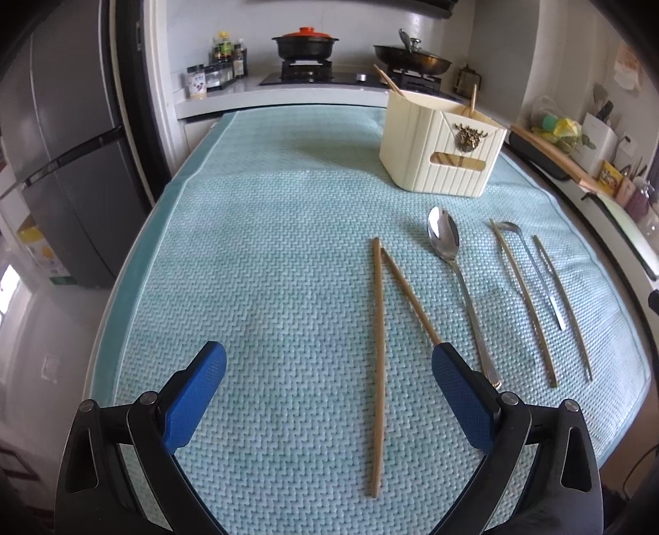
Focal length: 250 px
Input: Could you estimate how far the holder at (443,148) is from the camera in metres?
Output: 0.280 meters
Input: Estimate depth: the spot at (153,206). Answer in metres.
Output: 0.727 meters
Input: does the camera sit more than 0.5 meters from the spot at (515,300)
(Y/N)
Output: N
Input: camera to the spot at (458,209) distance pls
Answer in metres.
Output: 0.318 meters
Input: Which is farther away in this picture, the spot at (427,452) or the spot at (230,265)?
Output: the spot at (230,265)
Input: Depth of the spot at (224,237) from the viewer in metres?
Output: 0.260 meters
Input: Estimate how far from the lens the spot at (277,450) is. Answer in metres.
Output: 0.136 meters
